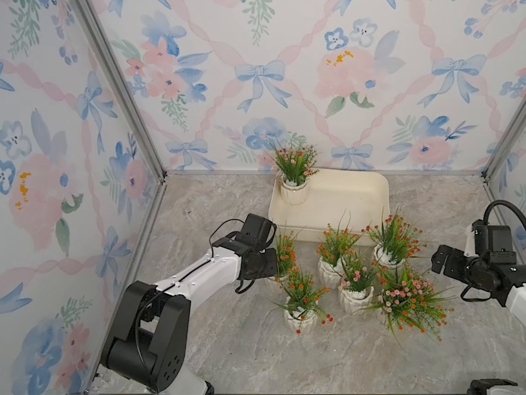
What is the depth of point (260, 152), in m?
1.200
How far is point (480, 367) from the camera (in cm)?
82.8
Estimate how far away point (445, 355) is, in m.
0.846
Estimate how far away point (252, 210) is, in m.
1.131
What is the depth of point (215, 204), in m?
1.147
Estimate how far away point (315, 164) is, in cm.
107.1
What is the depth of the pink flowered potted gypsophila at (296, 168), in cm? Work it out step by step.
True size ≈ 11.9 cm
Opposite edges: (278, 170), (315, 165)
Size in pixels = √((315 − 278)² + (170 − 165)²) = 37 px
Focal length ≈ 340 px
Distance = focal length × true size ÷ size in pixels = 340 × 11.9 ÷ 37 = 109.4 cm
